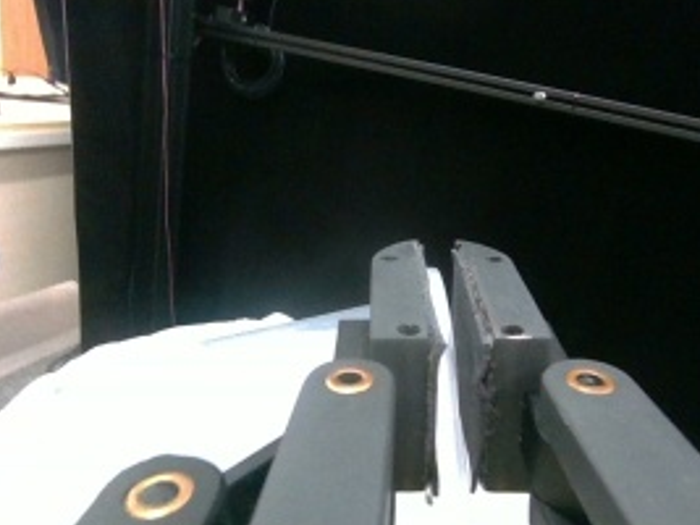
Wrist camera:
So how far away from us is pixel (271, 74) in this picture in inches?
55.1 inches
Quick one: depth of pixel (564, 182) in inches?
44.6 inches
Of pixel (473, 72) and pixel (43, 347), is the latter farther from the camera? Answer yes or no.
yes
